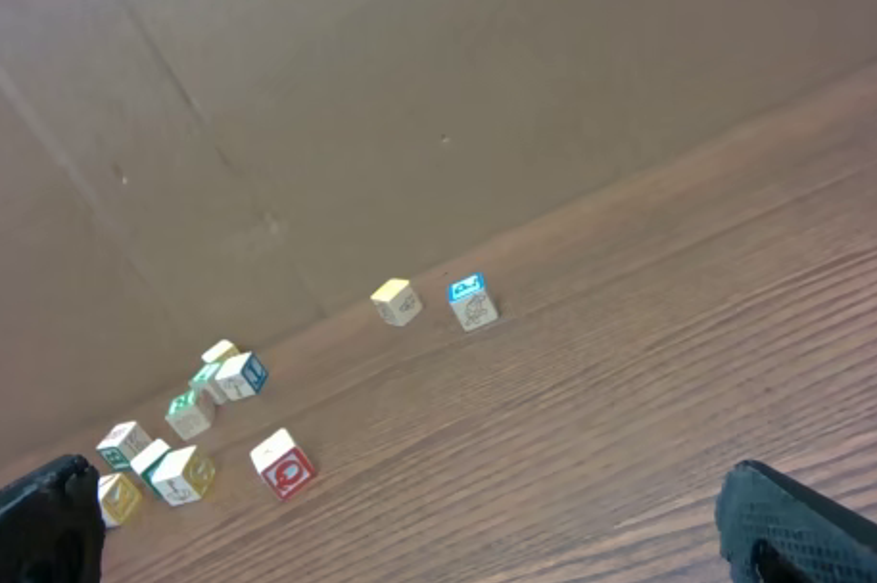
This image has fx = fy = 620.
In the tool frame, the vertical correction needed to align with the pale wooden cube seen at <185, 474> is 269 mm down.
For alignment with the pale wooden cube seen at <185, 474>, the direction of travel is left.
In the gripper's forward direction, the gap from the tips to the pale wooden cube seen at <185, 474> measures 285 mm.
